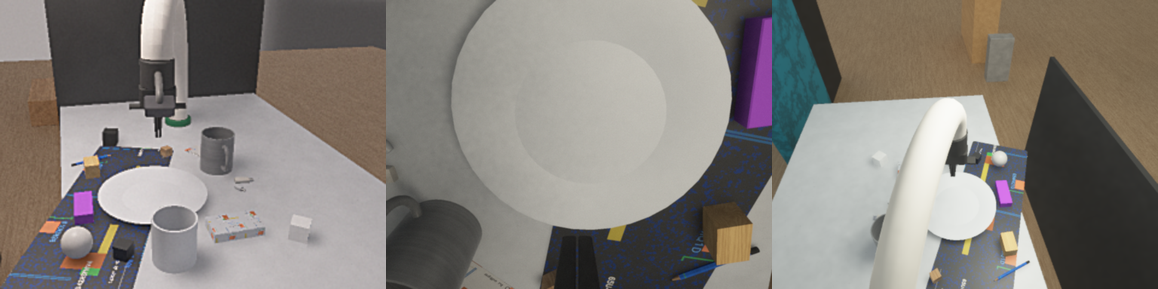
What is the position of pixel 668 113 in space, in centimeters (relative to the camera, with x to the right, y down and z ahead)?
(8.5, -3.0, 25.2)

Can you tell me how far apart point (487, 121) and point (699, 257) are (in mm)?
306

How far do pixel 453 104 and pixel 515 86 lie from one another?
56 mm

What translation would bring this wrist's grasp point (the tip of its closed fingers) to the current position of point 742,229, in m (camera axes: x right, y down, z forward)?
(0.169, 0.043, 0.151)

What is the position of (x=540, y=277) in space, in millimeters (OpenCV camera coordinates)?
(-51, 179, 359)

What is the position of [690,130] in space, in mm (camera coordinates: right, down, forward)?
(105, -13, 254)

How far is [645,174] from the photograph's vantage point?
0.279 m

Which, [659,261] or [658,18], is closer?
[658,18]

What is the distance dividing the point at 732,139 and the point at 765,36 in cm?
10.2

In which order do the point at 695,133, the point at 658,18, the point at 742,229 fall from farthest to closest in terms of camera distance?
the point at 742,229, the point at 695,133, the point at 658,18

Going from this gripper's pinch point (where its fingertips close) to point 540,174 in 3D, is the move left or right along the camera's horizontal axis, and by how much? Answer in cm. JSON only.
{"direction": "left", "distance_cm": 3.9}

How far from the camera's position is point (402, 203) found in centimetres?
25.8

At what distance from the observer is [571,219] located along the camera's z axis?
0.967 ft

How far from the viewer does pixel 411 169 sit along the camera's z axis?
0.285 metres

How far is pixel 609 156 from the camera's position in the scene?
273 millimetres

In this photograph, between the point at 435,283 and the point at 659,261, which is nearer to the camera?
the point at 435,283

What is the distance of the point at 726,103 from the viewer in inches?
9.31

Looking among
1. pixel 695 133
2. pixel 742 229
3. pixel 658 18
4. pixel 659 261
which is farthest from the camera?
pixel 659 261

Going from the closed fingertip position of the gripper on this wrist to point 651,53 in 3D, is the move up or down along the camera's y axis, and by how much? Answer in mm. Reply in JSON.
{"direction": "up", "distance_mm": 122}

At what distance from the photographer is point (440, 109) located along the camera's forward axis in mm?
256

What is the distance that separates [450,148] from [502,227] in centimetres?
11.3

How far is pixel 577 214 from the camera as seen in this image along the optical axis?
0.963 ft

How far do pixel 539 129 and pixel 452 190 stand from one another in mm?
128

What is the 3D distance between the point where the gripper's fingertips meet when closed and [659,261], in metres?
0.267

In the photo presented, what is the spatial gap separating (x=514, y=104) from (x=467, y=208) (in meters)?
0.143

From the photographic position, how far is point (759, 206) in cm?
30.9

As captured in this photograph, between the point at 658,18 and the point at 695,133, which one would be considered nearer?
the point at 658,18
